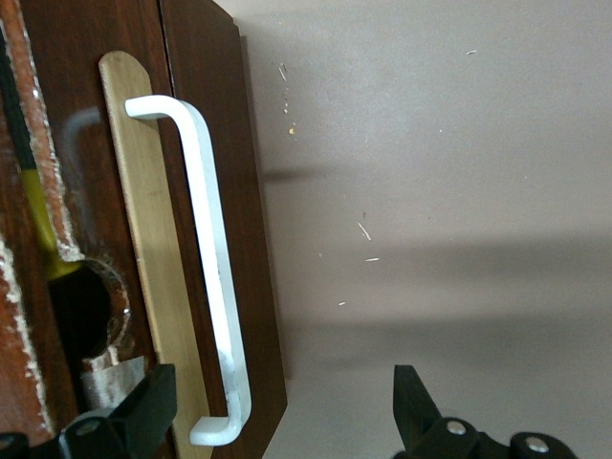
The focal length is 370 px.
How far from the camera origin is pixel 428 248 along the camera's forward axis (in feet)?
0.95

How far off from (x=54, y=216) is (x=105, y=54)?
7.4 cm

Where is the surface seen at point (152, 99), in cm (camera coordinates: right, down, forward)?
(-6.7, -5.7, 15.7)

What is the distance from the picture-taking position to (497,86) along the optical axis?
0.26m

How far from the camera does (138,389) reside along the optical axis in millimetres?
128

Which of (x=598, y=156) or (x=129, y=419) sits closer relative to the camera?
(x=129, y=419)

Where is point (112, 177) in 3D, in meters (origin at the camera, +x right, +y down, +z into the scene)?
(-0.082, -0.024, 0.154)

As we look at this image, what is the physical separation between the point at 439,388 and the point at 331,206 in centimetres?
17.8

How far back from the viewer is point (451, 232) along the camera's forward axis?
284 mm

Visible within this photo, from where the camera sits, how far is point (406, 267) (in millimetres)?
298

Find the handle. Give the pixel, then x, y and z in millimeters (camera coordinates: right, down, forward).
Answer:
(215, 267), at (-41, 15, 164)

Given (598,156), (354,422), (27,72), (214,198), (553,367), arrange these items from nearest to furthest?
(27,72) < (214,198) < (598,156) < (553,367) < (354,422)

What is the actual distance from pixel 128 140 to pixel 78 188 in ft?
0.11

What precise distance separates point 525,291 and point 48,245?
0.30 m

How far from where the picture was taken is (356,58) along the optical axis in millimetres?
276

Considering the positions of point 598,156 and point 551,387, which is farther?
point 551,387

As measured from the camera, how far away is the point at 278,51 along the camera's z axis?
0.29 metres

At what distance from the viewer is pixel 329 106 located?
0.29 m
